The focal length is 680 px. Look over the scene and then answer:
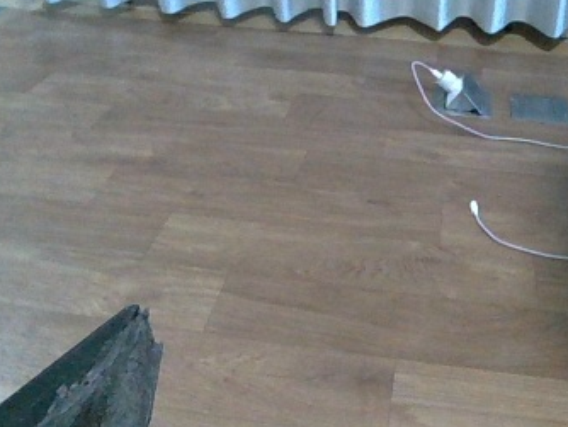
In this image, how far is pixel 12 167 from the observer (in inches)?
47.53

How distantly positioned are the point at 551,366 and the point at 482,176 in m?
0.441

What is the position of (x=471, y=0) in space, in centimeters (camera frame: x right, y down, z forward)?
(47.1, -53.3, 164.7)

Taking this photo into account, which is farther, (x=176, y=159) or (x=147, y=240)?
(x=176, y=159)

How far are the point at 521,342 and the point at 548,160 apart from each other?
48.2 cm

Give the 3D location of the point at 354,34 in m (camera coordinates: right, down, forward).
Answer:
(0.180, -0.454, 1.705)

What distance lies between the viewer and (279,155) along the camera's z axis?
1227 millimetres

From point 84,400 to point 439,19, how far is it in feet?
5.542

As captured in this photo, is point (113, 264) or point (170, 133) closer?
point (113, 264)

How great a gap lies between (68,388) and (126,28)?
176.8 cm

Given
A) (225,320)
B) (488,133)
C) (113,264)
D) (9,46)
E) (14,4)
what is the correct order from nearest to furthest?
(225,320) → (113,264) → (488,133) → (9,46) → (14,4)

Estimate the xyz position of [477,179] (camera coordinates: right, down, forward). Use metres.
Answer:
(0.336, -0.059, 1.153)

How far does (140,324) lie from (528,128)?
1.318 m

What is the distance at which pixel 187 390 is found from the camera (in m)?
0.805

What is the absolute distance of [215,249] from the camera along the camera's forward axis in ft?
3.346

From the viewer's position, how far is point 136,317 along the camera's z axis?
0.097 metres

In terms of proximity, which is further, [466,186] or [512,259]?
[466,186]

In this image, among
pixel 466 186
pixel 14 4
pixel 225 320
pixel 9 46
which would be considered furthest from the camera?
pixel 14 4

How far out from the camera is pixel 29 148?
1260 millimetres

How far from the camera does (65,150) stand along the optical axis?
125.3 cm

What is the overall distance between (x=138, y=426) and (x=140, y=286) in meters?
0.882

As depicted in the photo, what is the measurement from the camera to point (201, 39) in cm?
167.1

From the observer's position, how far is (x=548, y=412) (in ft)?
2.450
